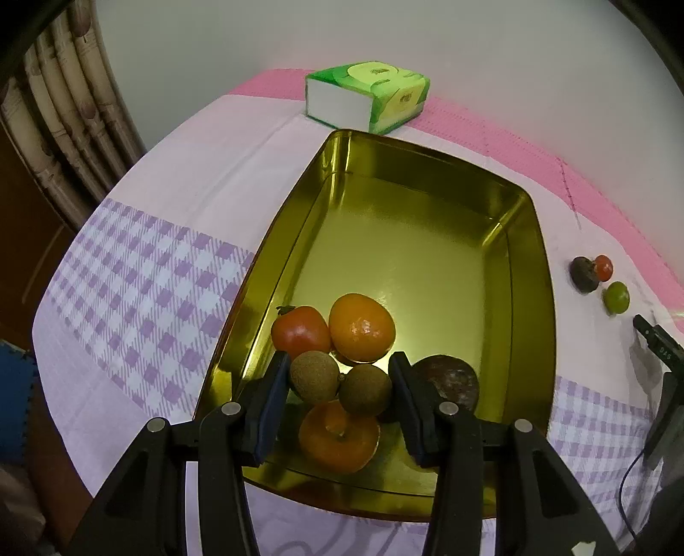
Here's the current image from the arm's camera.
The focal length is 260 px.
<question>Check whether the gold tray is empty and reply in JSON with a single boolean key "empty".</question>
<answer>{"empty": false}</answer>
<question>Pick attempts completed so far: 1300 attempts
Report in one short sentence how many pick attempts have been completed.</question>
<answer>1300 pick attempts have been completed so far.</answer>
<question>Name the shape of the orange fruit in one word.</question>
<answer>Round</answer>
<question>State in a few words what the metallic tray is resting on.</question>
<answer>A cloth-covered table</answer>
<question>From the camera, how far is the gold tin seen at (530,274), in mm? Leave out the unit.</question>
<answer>161</answer>
